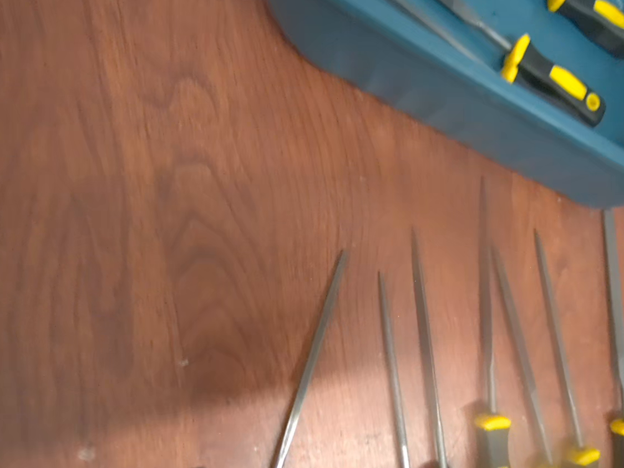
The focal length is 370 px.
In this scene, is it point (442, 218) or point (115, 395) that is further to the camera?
point (442, 218)

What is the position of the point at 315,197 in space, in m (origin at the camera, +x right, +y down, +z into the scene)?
(0.003, -0.015, 0.178)

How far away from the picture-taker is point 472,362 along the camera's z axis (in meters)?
0.178

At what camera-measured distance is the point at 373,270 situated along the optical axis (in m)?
0.177

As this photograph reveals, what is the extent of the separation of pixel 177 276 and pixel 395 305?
97 millimetres

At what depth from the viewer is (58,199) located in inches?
6.65

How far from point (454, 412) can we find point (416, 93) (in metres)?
0.144

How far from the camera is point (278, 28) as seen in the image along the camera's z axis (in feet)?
0.604

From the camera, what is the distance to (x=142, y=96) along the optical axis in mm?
176

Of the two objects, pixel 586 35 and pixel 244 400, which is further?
pixel 586 35

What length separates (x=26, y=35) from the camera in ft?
0.573

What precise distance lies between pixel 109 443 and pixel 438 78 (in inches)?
7.20

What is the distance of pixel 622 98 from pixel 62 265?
0.296 m

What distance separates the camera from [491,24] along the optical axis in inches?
7.69

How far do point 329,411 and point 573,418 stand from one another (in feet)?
0.454

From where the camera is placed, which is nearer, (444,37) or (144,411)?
(144,411)

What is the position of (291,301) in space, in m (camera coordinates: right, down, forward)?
(-0.008, 0.029, 0.173)

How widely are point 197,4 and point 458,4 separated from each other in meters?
0.125

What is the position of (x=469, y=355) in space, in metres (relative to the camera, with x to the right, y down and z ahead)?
(0.082, 0.059, 0.178)

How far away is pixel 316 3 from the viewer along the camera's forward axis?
132 millimetres

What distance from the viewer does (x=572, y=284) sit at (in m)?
0.188
